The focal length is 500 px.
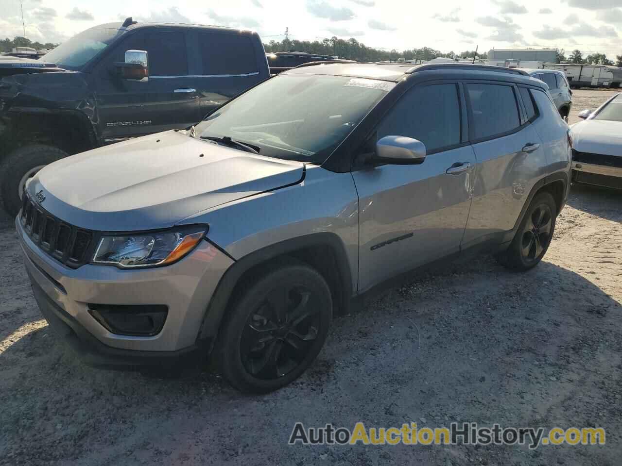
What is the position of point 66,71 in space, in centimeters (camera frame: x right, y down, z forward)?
(-258, -172, 534)

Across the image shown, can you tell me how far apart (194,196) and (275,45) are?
38339 millimetres

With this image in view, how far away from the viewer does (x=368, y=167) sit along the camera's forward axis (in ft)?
9.64

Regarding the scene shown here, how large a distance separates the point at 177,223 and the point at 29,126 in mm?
3811

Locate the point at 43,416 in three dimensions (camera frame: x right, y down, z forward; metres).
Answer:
(-1.37, 0.94, 2.58)

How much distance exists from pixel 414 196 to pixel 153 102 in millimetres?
3827

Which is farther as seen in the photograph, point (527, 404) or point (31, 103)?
point (31, 103)

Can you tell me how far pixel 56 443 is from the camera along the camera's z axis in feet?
7.91

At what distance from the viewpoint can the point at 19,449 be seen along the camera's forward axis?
236 cm

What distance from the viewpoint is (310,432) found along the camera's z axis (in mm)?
2582

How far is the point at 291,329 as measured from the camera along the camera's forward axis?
2.75 metres

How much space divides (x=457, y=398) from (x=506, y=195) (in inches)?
71.1

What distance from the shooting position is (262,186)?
255cm

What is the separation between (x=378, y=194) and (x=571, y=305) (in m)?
2.23

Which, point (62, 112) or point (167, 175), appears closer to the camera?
point (167, 175)

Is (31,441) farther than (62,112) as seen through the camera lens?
No

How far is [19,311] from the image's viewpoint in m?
3.57

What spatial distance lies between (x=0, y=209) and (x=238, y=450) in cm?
497

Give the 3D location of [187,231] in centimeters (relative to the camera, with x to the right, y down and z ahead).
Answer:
(-55, -1, 227)

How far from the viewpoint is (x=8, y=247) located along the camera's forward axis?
4.78 m

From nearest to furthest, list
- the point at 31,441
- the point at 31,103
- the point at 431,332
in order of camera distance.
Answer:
the point at 31,441
the point at 431,332
the point at 31,103

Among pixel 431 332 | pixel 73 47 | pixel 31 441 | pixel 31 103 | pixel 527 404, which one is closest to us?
pixel 31 441

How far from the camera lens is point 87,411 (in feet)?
8.65
